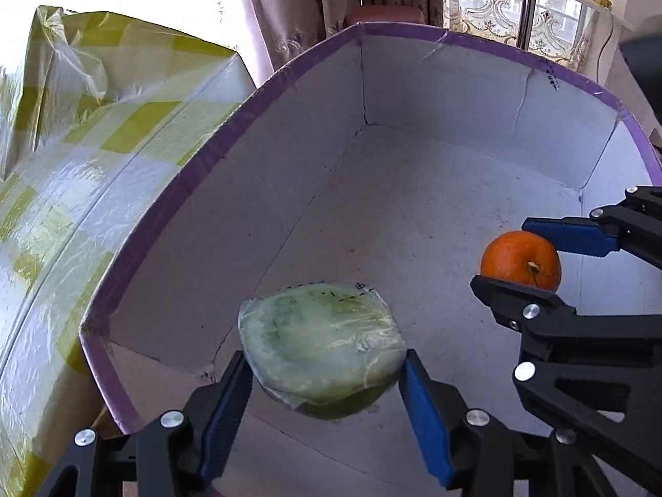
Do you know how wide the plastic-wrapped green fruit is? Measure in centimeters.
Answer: The plastic-wrapped green fruit: about 5.5cm.
